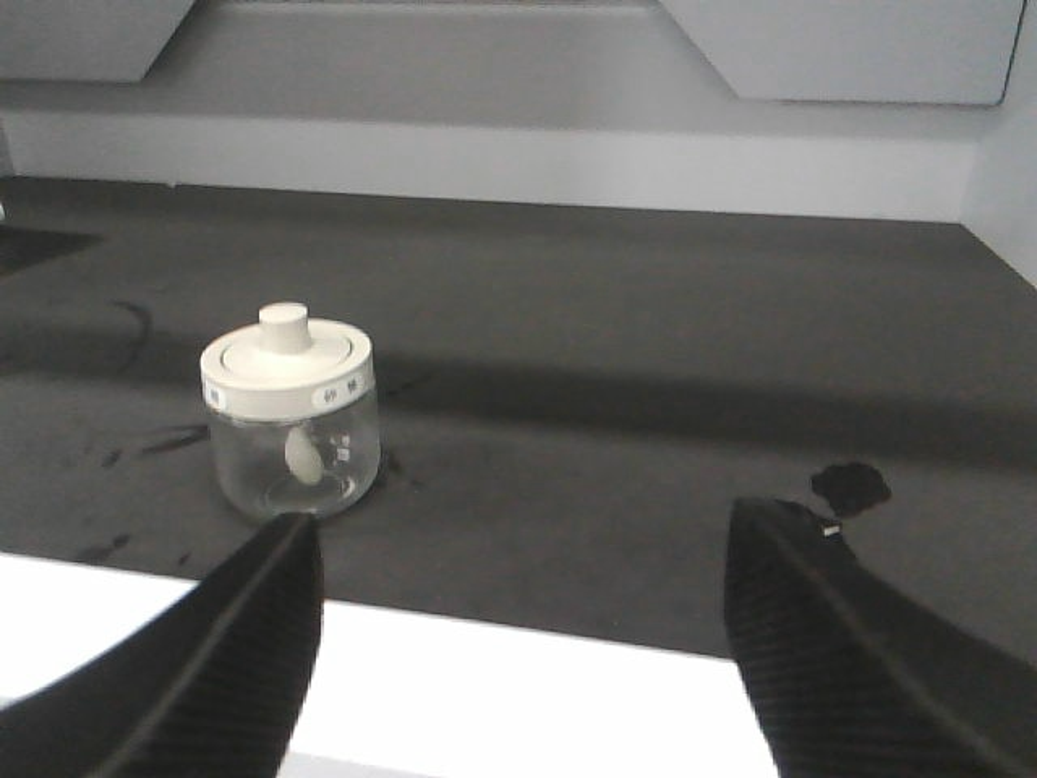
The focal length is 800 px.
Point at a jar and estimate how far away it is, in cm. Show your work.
Pixel: (289, 396)
Edge pixels: (210, 418), (376, 403)
Size in the image = √((376 - 210)² + (418 - 403)²) = 167 px
Physical size ≈ 7.8 cm
Distance = focal length × physical size / size in the image = 800 × 7.8 / 167 = 37.4 cm
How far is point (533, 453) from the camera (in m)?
0.469
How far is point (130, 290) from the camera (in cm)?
70.4
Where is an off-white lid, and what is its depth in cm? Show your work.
Pixel: (294, 365)
Edge pixels: (202, 369), (370, 352)
Size in the image = √((370 - 202)² + (369 - 352)²) = 169 px
Physical size ≈ 7.8 cm
Distance = focal length × physical size / size in the image = 800 × 7.8 / 169 = 36.9 cm
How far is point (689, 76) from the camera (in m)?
0.895
